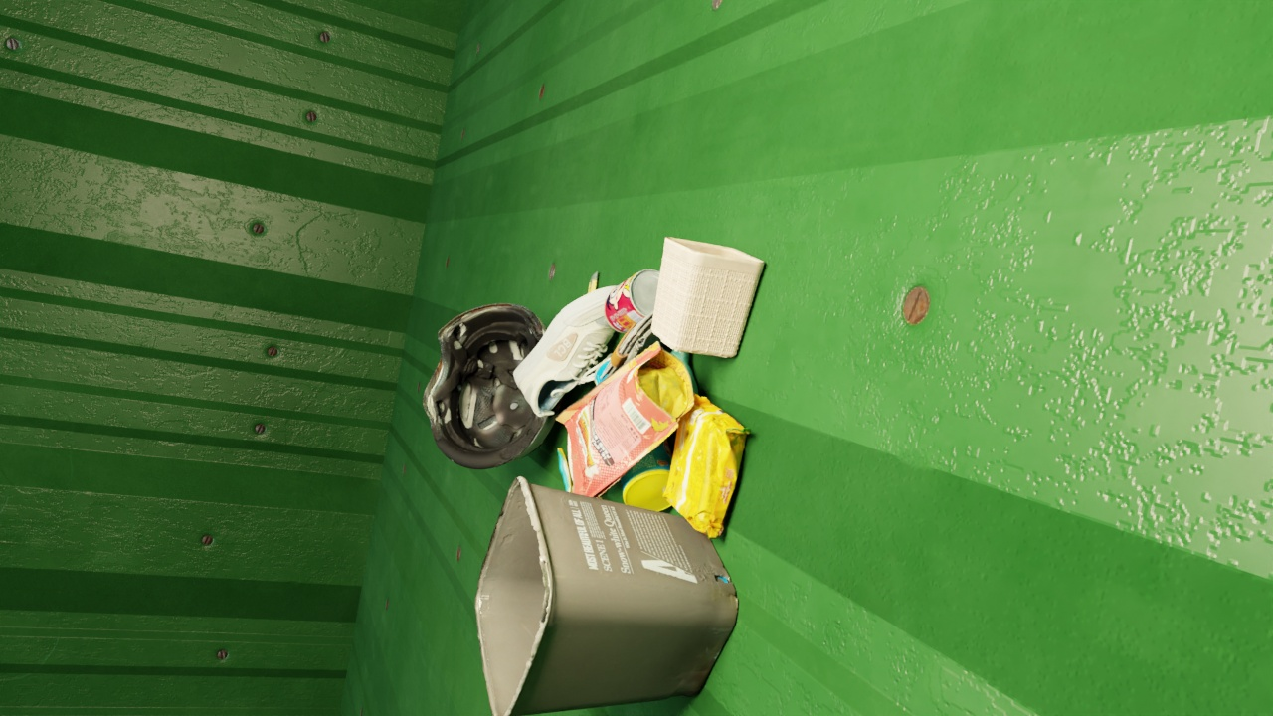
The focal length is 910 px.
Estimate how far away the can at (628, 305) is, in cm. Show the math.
Edges: (604, 312), (659, 276)
Physical size parallel to the image plane: about 8.5 cm
Apparent size = sqrt((659 - 604)^2 + (312 - 276)^2) = 66 px
Depth = focal length * physical size / apparent size = 910 * 8.5 / 66 = 117.2 cm
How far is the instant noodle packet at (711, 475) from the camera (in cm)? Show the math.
Edges: (718, 407), (691, 526)
Physical size parallel to the image plane: about 13.1 cm
Apparent size = sqrt((718 - 691)^2 + (526 - 407)^2) = 122 px
Depth = focal length * physical size / apparent size = 910 * 13.1 / 122 = 97.7 cm
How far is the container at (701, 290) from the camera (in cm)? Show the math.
Edges: (715, 244), (697, 354)
Physical size parallel to the image plane: about 12.2 cm
Apparent size = sqrt((715 - 697)^2 + (354 - 244)^2) = 111 px
Depth = focal length * physical size / apparent size = 910 * 12.2 / 111 = 100.0 cm
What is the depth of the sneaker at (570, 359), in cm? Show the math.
Edges: (616, 286), (526, 401)
Physical size parallel to the image plane: about 21.0 cm
Apparent size = sqrt((616 - 526)^2 + (401 - 286)^2) = 146 px
Depth = focal length * physical size / apparent size = 910 * 21.0 / 146 = 130.9 cm
